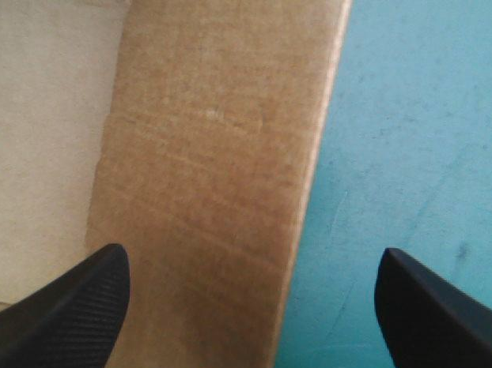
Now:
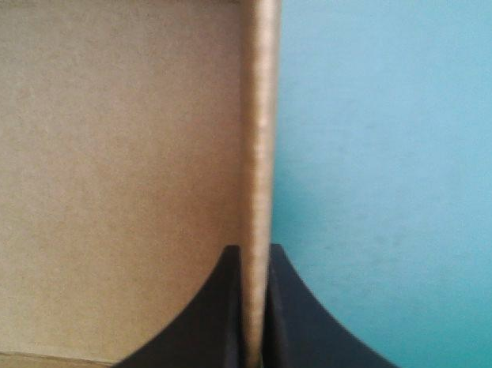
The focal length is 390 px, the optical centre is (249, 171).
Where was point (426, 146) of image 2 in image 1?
out of view
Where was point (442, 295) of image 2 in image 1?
out of view
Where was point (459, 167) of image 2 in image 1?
out of view
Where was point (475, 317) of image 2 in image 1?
out of view
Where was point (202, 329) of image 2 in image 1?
on the gripper
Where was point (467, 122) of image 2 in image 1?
out of view
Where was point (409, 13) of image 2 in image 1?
out of view
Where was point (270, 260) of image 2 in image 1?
on the gripper
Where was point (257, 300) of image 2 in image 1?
moved
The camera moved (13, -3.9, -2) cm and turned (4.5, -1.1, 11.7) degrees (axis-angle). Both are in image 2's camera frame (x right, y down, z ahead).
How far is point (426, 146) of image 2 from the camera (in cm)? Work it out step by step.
In image 1: out of view, so can't triangulate
Depth by eye ≈ 23.1 cm
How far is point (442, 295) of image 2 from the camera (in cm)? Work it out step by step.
In image 1: out of view, so can't triangulate
Depth by eye ≈ 23.5 cm
